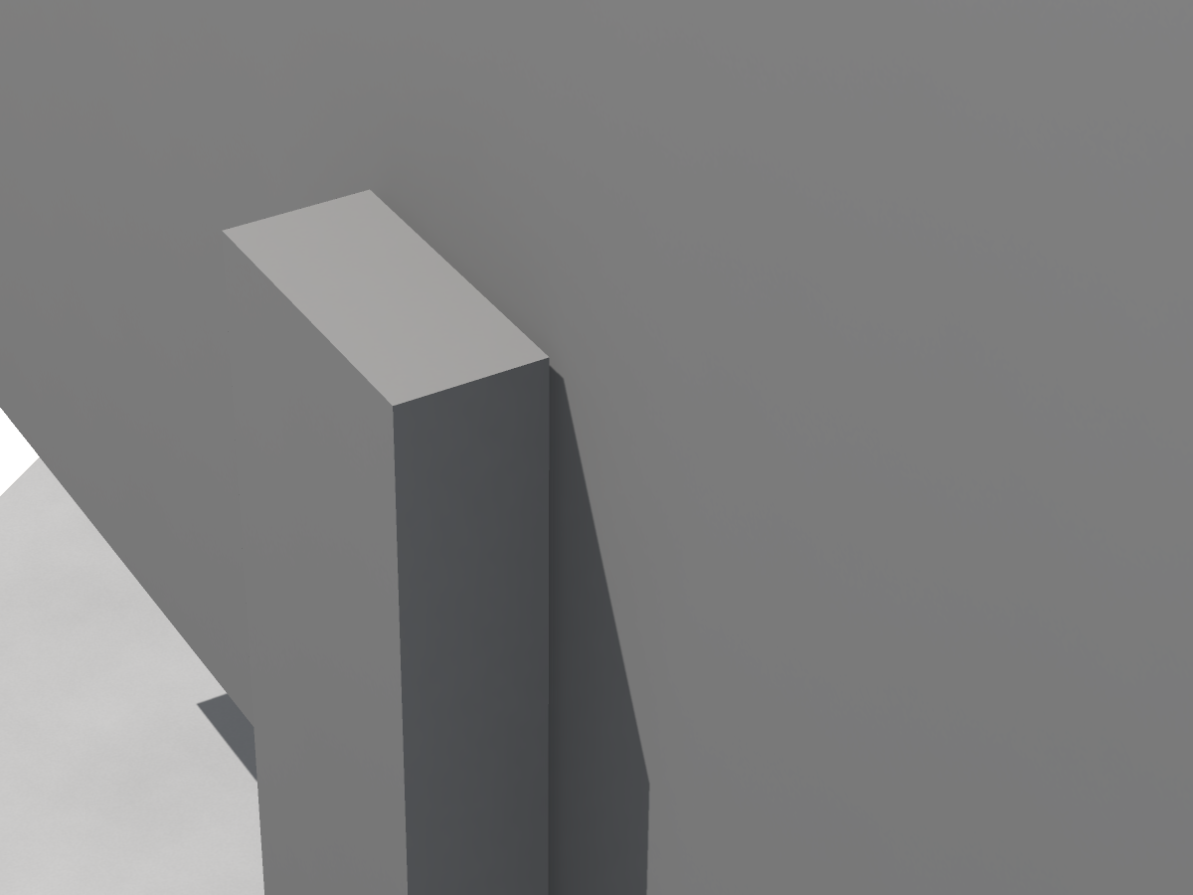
The estimated depth of the spot at pixel (1122, 318) from the camera is 0.34 meters.
Along the camera's viewing axis, the spot at pixel (543, 536) is 0.47 meters out.
The distance from the camera to the spot at pixel (1, 447) comes out to 2.33 meters.
In the real scene, the spot at pixel (510, 680) and the spot at pixel (1, 447) are separated by 1.89 meters, point to point.
The depth of the spot at pixel (876, 44) is 0.36 meters.
